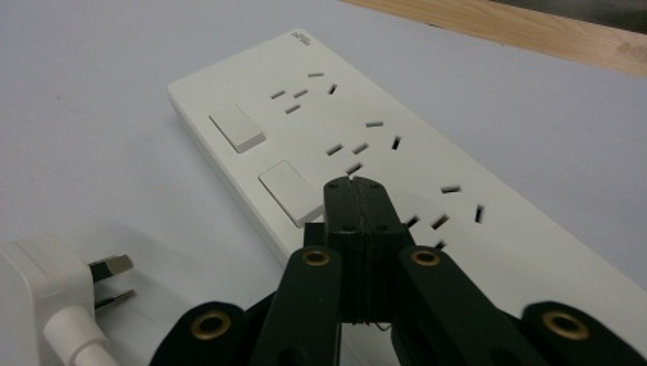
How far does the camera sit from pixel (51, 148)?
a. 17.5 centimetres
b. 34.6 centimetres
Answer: a. 17.5 centimetres
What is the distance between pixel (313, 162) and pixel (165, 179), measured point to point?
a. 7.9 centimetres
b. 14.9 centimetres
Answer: a. 7.9 centimetres
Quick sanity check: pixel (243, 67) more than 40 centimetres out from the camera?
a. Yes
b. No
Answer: b. No
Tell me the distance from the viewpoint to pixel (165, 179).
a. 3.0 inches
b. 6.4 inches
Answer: b. 6.4 inches
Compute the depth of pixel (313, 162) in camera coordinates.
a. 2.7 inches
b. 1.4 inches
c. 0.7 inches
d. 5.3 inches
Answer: d. 5.3 inches
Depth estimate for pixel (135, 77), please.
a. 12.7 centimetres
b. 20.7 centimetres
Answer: b. 20.7 centimetres
